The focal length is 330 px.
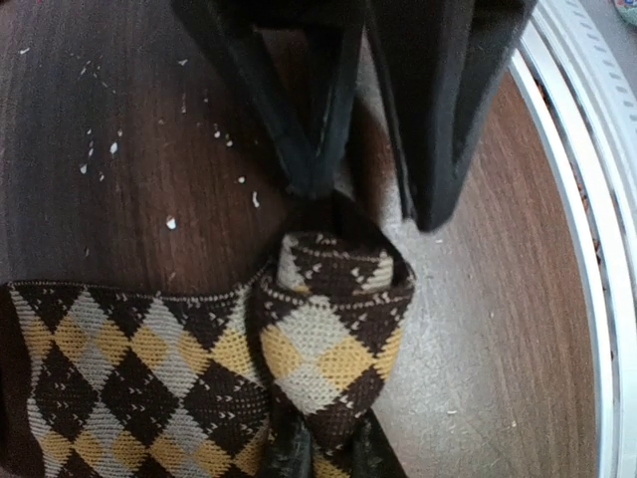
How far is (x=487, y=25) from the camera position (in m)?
0.064

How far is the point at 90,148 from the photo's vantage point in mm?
104

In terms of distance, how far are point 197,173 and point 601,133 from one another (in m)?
0.213

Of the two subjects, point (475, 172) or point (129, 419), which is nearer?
point (129, 419)

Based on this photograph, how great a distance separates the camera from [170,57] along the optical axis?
0.374ft

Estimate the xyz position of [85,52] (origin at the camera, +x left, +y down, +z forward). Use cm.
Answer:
(11.2, -9.1, 10.9)

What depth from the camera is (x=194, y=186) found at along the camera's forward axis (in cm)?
10.8

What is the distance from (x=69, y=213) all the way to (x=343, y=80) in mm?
111

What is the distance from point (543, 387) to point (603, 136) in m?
0.146

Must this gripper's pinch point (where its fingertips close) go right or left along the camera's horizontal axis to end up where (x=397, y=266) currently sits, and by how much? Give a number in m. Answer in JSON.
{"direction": "right", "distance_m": 0.018}

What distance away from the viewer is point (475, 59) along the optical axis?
0.067 meters

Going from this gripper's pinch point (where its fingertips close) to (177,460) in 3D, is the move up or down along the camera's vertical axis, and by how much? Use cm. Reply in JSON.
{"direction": "down", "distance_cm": 1.8}

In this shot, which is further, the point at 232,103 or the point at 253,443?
the point at 232,103

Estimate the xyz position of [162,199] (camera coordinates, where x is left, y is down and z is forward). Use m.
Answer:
(0.057, -0.017, 0.106)

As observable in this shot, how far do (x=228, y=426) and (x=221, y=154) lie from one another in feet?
0.301

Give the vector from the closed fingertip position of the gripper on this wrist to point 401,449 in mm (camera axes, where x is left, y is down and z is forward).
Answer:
(-26, 20, 12)

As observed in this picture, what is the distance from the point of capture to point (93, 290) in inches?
3.74

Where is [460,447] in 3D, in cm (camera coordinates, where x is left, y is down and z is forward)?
(-5.2, 7.8, 10.8)

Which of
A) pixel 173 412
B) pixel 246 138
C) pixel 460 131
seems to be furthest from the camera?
pixel 246 138

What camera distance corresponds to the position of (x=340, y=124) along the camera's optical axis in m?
0.104

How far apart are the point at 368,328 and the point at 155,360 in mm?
69

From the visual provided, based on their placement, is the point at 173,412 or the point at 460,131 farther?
the point at 173,412

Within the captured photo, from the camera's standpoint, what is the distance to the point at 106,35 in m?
0.112

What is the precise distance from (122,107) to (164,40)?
0.037 metres

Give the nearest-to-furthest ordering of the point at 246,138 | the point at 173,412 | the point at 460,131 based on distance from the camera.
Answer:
the point at 460,131 < the point at 173,412 < the point at 246,138

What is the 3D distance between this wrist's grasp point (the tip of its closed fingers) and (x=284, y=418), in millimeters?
17

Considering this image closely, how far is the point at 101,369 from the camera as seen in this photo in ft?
0.296
